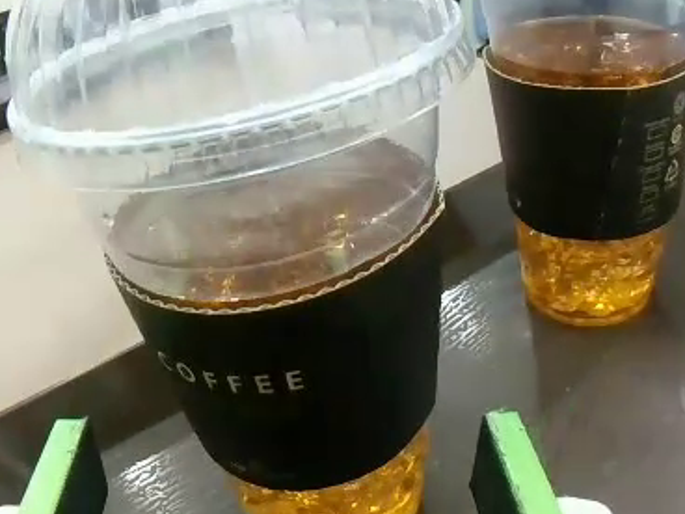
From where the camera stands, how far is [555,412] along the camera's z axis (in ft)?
0.750

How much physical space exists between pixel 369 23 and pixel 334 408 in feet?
0.246

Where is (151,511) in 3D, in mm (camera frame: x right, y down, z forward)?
(-65, 88, 216)

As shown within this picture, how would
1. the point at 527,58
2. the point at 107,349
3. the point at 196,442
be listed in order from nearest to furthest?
the point at 527,58 → the point at 196,442 → the point at 107,349

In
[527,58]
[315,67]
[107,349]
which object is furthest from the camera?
[107,349]

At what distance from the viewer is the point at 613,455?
8.18 inches

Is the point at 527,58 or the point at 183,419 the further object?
the point at 183,419

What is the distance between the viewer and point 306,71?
98 mm

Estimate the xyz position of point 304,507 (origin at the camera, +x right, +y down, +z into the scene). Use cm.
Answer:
(-0.9, 6.4, 16.5)

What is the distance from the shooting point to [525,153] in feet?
0.749

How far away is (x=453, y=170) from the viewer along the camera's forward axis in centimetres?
39.6

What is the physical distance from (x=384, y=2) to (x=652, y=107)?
13.3 cm

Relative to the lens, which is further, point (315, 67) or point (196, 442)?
point (196, 442)

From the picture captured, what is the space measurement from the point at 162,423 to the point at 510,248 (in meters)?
0.176

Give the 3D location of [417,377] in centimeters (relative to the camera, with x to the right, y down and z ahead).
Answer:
(1.7, 2.7, 14.8)

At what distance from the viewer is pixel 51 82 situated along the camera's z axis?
97 millimetres

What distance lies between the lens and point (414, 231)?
0.409ft

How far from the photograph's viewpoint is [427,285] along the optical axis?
0.135 m

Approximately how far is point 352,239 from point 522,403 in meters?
0.146

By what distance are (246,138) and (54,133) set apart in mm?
31

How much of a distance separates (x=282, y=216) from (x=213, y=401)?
46mm

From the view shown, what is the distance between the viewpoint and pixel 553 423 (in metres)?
0.224

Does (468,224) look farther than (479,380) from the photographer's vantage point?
Yes
